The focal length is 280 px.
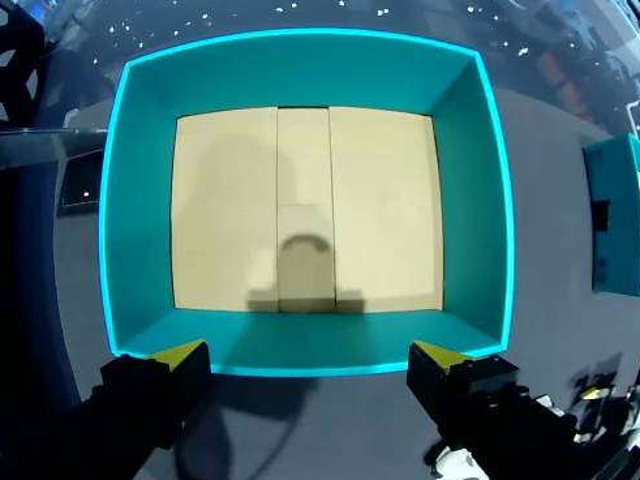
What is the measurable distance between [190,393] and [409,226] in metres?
0.309

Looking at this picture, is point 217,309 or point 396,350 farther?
point 217,309

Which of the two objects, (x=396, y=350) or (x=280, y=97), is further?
(x=280, y=97)

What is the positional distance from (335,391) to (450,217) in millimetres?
275

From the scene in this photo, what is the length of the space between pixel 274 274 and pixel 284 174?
0.404 feet

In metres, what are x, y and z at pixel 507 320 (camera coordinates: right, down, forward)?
(0.172, 0.072, 0.202)

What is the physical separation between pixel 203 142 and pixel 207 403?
1.207 feet

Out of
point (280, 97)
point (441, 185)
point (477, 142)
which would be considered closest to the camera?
point (477, 142)

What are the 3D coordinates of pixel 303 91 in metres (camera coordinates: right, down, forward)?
(-0.020, -0.177, 0.297)

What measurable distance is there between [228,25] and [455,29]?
393mm

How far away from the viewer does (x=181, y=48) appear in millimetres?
195

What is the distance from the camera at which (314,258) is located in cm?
33.2

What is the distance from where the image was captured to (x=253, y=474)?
32.8cm

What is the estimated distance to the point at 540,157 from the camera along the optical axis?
0.348m

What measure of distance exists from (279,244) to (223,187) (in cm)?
10.2

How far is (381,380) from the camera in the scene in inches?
13.26

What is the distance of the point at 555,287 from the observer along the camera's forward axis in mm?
348

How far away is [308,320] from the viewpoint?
30.6cm

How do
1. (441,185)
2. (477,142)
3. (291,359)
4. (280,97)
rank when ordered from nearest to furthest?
(291,359) < (477,142) < (280,97) < (441,185)

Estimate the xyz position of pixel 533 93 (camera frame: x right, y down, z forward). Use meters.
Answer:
(0.404, -0.283, 0.349)

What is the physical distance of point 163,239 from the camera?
30.9 cm

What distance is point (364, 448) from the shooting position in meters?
0.334

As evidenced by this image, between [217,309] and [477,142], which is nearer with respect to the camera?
[477,142]
